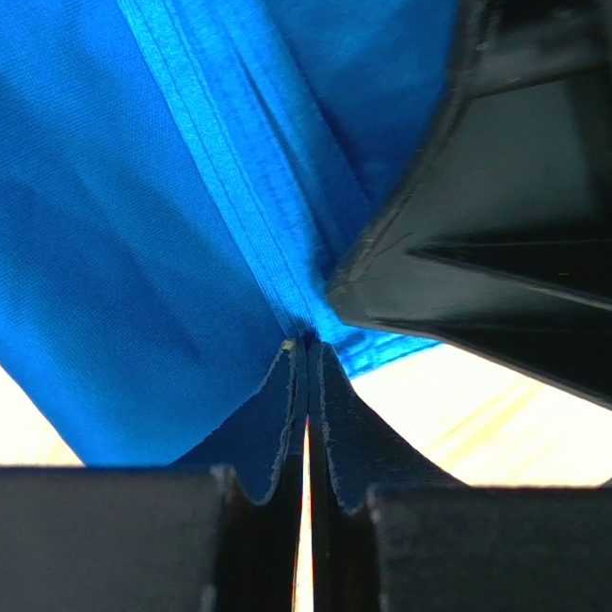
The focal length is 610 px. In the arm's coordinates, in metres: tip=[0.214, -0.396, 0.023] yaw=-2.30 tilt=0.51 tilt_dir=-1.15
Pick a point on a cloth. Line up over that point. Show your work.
Cloth: pixel (108, 114)
Spot straight below the gripper: (299, 336)
Error right in the image ≈ -0.041 m
Error up in the image ≈ 0.058 m
Image right, in the arm's axes = (cos(yaw), sin(yaw)) = (cos(-2.30), sin(-2.30)) = (-0.666, -0.746)
Image up, in the arm's axes = (-sin(yaw), cos(yaw)) = (0.746, -0.666)
Move = error right · image right + error up · image up = -0.041 · (-0.666, -0.746) + 0.058 · (0.746, -0.666) = (0.071, -0.008) m
New position = tip + move = (0.214, -0.396) + (0.071, -0.008) = (0.285, -0.404) m
Length of the move = √(0.071² + (-0.008)²) = 0.071 m
Already lined up (within 0.02 m)? 0.071 ≥ 0.02, so no
